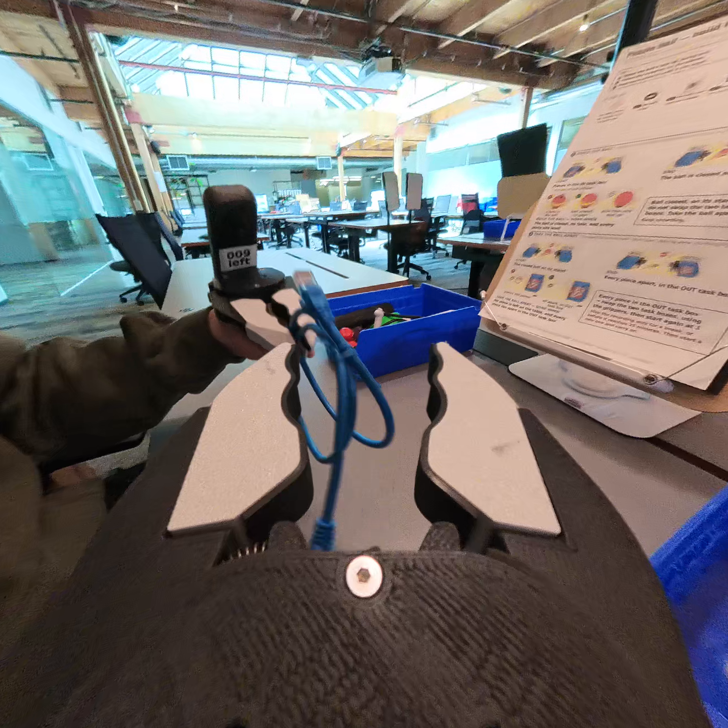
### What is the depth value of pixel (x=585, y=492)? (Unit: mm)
68

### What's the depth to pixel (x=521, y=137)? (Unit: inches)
64.3

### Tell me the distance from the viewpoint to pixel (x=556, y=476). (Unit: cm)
7.1

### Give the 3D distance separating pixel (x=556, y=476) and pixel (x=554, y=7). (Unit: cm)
747.6

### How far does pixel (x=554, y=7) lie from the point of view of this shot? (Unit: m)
4.530

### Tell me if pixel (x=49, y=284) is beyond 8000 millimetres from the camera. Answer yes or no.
No.

